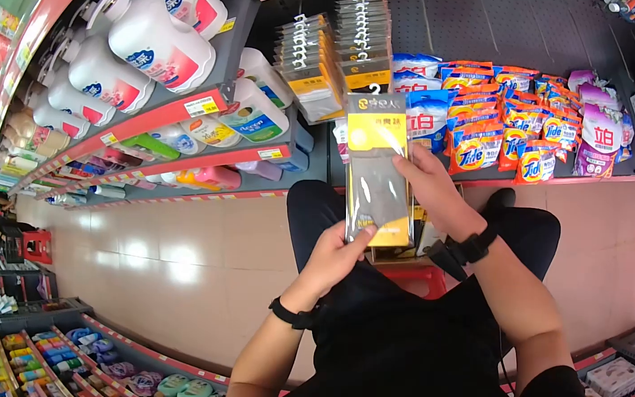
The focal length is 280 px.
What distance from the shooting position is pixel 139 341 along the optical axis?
121.1 centimetres

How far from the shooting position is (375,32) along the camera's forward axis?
44.5 cm

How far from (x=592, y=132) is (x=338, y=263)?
1.080m

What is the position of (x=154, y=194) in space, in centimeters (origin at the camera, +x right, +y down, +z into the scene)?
(-93.9, -2.4, 137.4)

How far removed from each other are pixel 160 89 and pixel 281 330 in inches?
17.53

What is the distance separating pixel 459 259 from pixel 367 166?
0.649 ft

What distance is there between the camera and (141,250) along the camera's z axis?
1.569 metres

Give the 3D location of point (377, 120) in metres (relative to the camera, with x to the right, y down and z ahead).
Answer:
(0.090, -0.119, 0.402)

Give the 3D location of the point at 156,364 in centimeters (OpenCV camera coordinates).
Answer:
(-101.2, 98.1, 122.9)

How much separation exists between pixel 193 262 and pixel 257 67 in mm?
1400

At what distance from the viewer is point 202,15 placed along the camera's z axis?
1.115 feet

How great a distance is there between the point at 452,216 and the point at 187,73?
1.392ft

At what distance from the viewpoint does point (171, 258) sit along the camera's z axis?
4.882 feet

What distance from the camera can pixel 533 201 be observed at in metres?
0.960

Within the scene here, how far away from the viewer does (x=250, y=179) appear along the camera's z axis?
41.65 inches

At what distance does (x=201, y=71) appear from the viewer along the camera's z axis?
14.02 inches

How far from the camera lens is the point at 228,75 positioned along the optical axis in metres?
0.379
